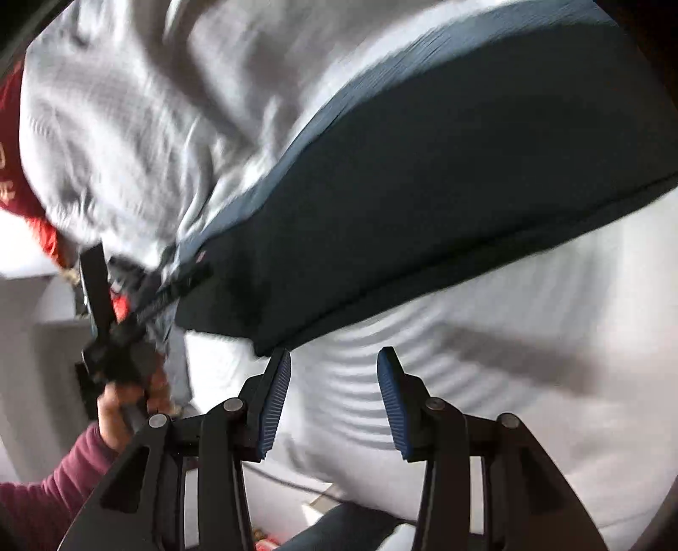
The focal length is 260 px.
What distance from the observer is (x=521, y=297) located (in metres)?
0.104

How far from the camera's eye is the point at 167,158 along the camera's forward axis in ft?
1.050

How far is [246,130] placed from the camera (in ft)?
0.955

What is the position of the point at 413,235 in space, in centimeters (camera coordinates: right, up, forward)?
(4.6, 3.1, 14.6)

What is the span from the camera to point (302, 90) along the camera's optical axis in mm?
229

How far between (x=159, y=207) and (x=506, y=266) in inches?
22.49

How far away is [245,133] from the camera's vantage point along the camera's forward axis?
29.7 centimetres

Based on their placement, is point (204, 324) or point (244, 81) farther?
point (204, 324)

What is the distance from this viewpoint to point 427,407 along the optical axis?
71 millimetres

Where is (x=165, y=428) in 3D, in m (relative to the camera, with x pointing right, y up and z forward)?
(-0.052, -0.043, 0.059)

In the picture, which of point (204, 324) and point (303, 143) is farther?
point (204, 324)

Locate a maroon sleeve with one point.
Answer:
(47, 500)

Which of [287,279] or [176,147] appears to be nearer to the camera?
[287,279]

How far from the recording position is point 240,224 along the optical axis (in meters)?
0.341

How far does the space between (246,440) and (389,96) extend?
0.228 metres

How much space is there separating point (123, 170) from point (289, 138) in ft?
1.120

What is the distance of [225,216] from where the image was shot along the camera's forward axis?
38.9 cm

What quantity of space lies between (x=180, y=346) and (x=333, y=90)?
61.3 cm
